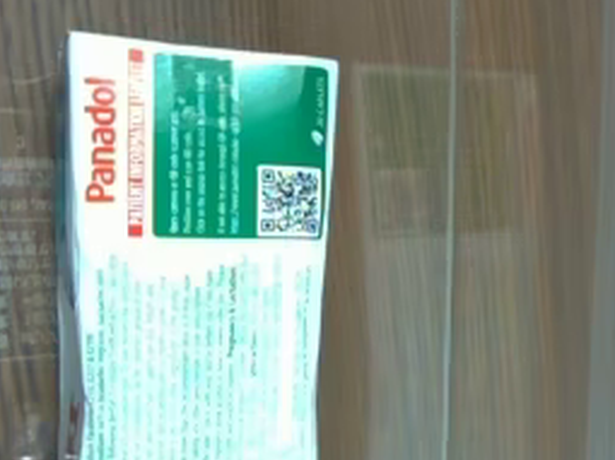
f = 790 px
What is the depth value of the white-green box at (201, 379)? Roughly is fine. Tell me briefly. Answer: I'd say 0.15 meters.
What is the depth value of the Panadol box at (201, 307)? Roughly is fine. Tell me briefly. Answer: I'd say 0.15 meters.
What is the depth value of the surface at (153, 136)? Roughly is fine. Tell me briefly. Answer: I'd say 0.14 meters.
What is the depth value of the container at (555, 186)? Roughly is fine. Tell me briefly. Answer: I'd say 0.23 meters.
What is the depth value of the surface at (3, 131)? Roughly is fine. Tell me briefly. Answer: I'd say 0.16 meters.
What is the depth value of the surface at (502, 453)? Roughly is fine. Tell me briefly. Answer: I'd say 0.22 meters.
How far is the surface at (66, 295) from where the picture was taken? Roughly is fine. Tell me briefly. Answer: 0.15 meters, roughly.
